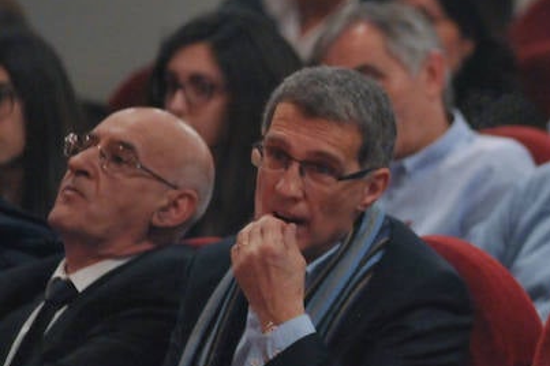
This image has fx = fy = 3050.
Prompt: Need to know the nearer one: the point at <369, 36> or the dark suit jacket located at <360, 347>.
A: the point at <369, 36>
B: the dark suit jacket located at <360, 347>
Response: B

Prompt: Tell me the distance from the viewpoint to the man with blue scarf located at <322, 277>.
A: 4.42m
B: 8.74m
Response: A

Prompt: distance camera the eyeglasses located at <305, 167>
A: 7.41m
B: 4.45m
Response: B

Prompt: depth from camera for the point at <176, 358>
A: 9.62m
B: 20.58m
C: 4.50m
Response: C

